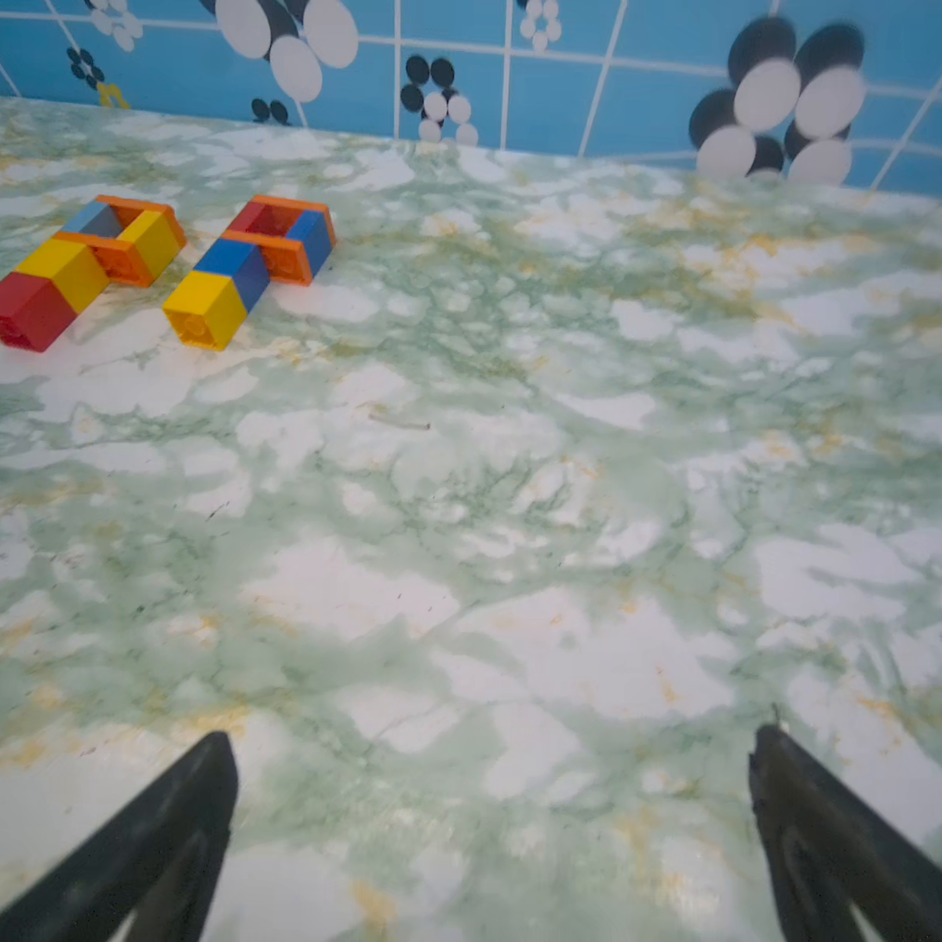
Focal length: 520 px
**From the wrist camera view, how far is the tiny pale scrap at column 399, row 422 from the fingertips?**
Around 27 cm

